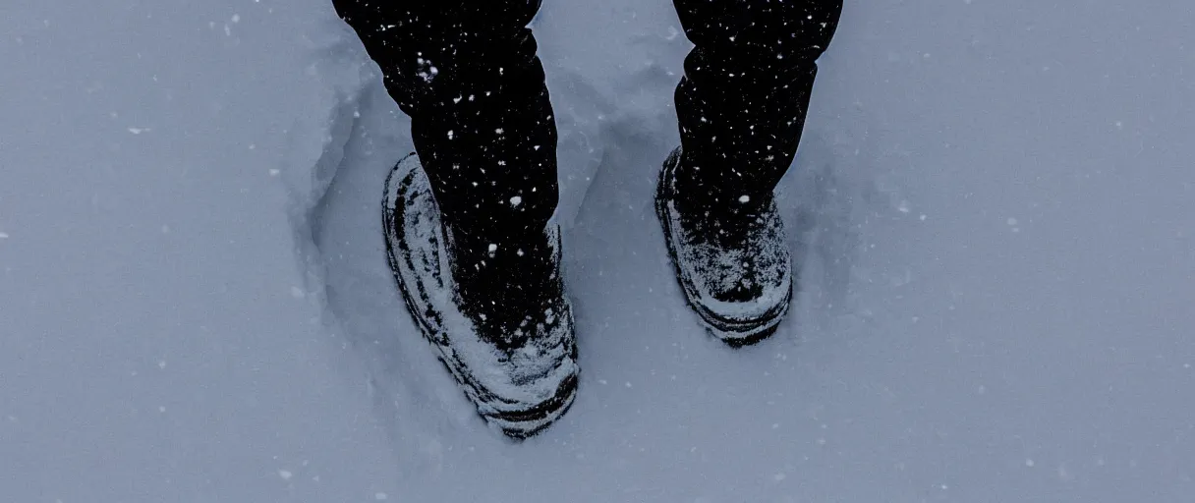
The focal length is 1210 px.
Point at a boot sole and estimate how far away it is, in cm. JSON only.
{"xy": [475, 390], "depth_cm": 107.3}
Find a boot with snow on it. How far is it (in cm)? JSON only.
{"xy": [485, 307], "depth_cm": 101.3}
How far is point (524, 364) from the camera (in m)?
1.039
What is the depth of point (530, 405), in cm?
105.3
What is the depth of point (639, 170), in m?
1.195
